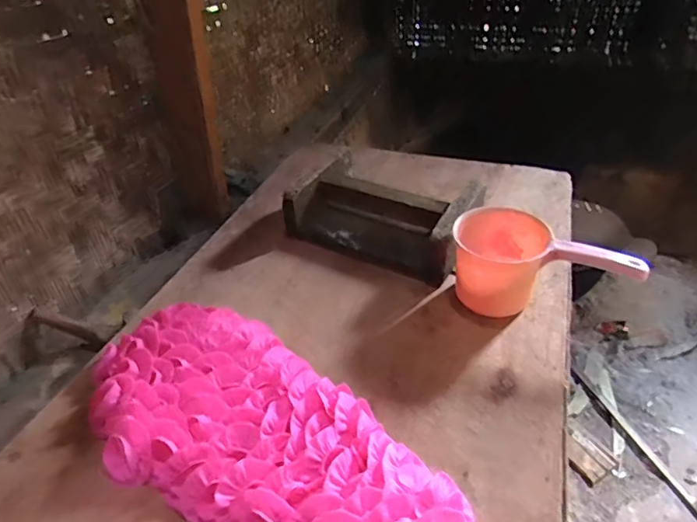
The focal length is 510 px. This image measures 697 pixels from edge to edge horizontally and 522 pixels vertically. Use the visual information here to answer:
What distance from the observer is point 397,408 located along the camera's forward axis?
2.112 ft

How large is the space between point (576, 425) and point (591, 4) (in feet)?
4.867

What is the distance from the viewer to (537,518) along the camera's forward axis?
52.9 cm

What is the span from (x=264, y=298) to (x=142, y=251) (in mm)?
369

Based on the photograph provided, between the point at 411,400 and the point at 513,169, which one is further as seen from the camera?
the point at 513,169

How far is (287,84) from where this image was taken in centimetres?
151.8

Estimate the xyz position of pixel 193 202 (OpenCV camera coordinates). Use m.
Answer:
(-0.338, -0.128, 1.105)

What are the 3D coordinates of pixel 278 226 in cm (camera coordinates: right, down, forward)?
(-13.1, -6.5, 95.2)

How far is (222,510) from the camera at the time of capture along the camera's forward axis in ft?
1.732

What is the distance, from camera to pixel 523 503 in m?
0.541

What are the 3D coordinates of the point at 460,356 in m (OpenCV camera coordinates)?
(0.159, 0.136, 0.714)

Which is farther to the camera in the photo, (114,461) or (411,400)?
(411,400)

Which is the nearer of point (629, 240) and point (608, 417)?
point (608, 417)

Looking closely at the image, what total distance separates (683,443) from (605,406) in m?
0.240

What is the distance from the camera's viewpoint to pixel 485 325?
755 millimetres

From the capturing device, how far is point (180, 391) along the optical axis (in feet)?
2.095

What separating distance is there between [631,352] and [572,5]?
1.309 meters

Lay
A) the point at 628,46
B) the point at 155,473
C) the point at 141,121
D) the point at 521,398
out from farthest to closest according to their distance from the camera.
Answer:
the point at 628,46 → the point at 141,121 → the point at 521,398 → the point at 155,473

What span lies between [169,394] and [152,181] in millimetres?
558

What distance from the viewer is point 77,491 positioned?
0.575m

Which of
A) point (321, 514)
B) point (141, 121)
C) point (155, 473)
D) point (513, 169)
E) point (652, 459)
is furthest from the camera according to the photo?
point (652, 459)

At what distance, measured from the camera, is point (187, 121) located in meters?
1.007

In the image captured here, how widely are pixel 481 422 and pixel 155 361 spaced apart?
0.434m
